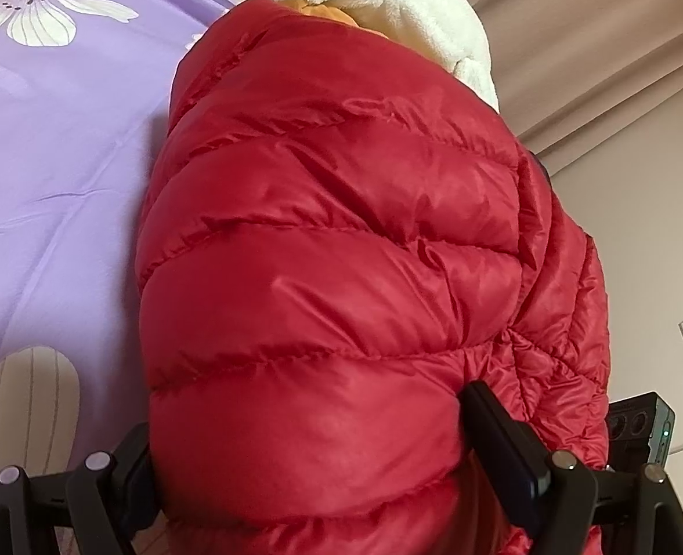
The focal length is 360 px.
Is the surface at column 582, row 221 nearer to the point the photo was taken from than the folded red puffer jacket @ column 346, row 318? True or false? Don't guess: give 'not visible' if it isn't shown.
False.

Which of the two, the surface at column 134, row 398 or the surface at column 430, row 493, is further from the camera? Use a full sentence.
In terms of distance to the camera, between the surface at column 134, row 398 and the surface at column 430, row 493 the larger belongs to the surface at column 134, row 398.

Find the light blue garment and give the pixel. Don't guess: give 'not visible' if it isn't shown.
not visible

